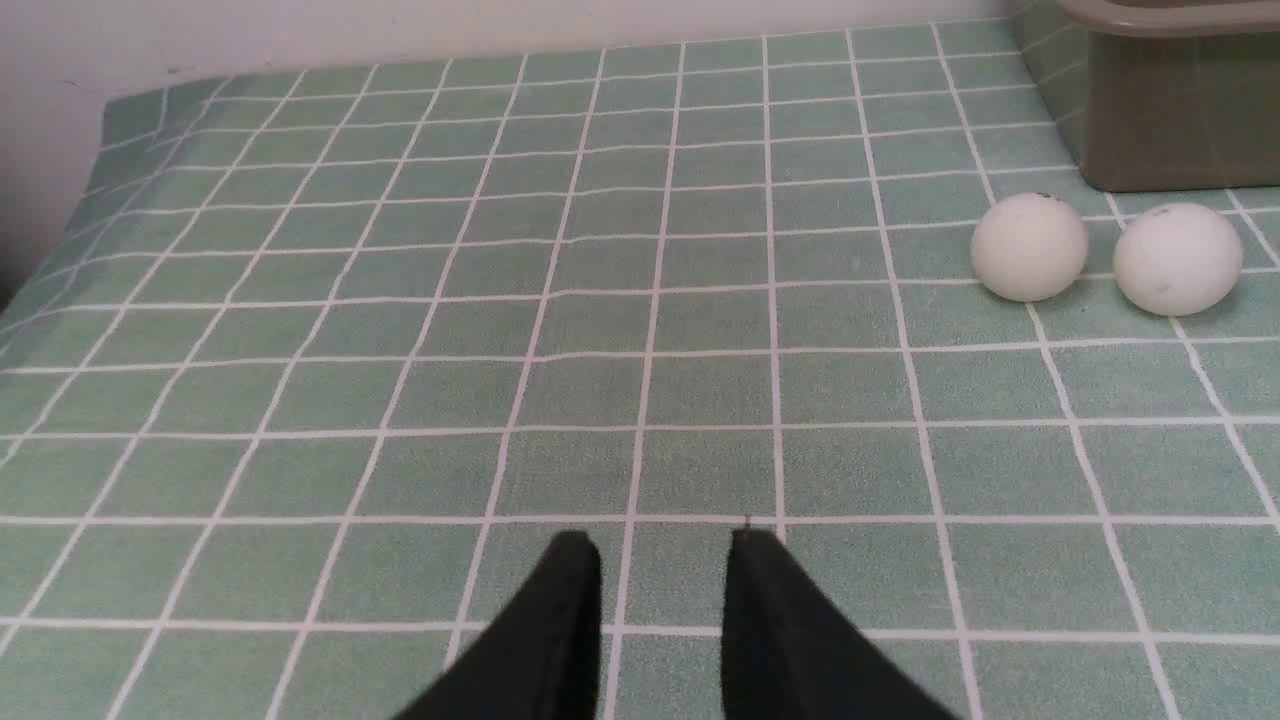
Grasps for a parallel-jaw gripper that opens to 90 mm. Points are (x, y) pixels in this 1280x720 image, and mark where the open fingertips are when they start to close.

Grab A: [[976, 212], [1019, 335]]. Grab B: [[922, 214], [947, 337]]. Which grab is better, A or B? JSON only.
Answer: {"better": "A", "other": "misses"}

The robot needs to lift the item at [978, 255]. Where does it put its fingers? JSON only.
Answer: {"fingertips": [[940, 220], [1096, 333]]}

